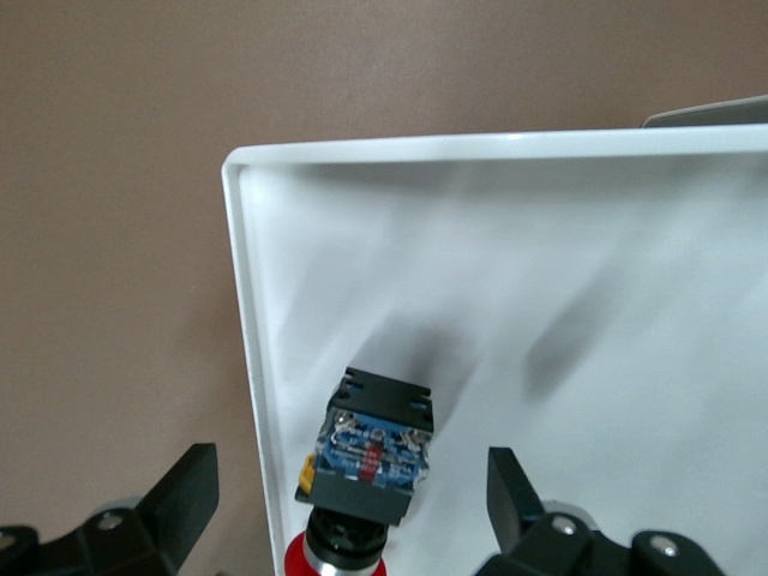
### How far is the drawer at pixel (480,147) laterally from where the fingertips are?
Right 1.3 inches.

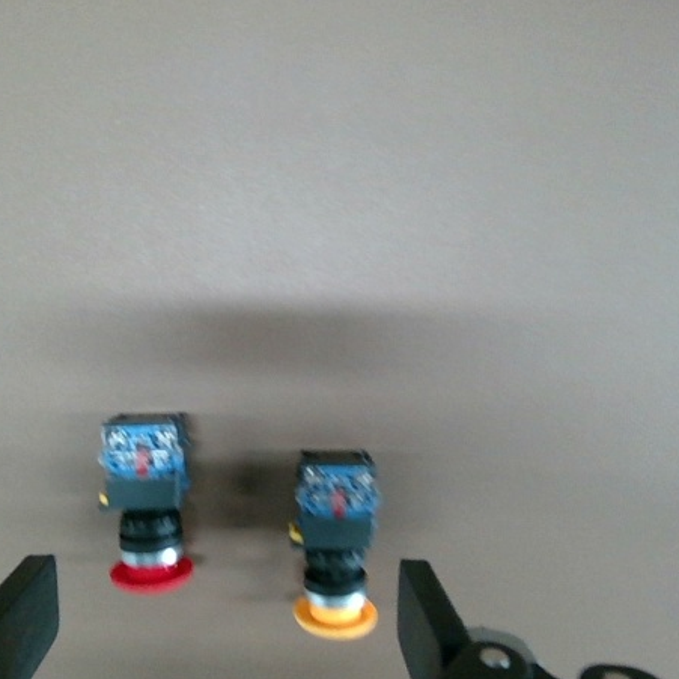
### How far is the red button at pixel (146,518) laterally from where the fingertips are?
Left 1.8 inches.

